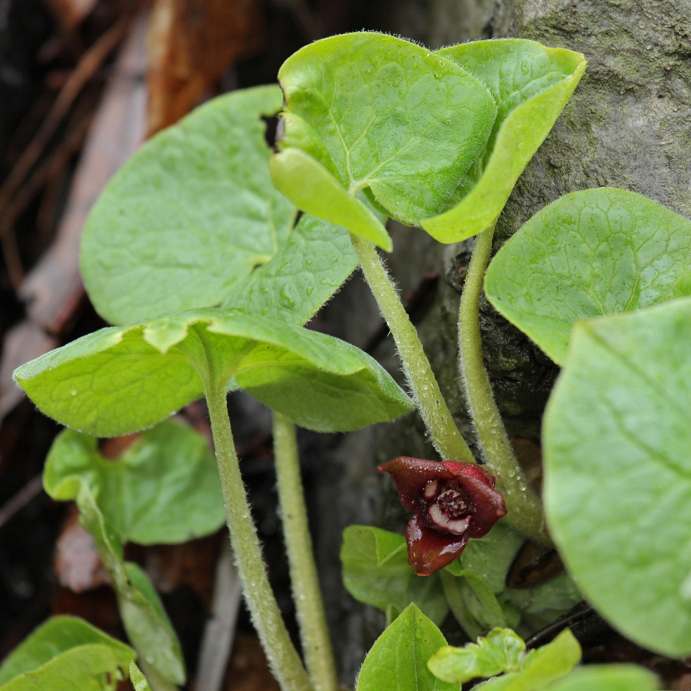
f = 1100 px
If I drew a straight line from the hairy stem @ (486, 404) to the flower center @ (448, 506), how long would it be? Answer in cm.
Roughly 2.3 cm.
Which one is farther, camera-wise: pixel (145, 207) or the dark red flower @ (443, 508)?
Pixel (145, 207).
camera to pixel (227, 208) longer than camera to the flower center @ (448, 506)? Reply YES or NO.
YES.
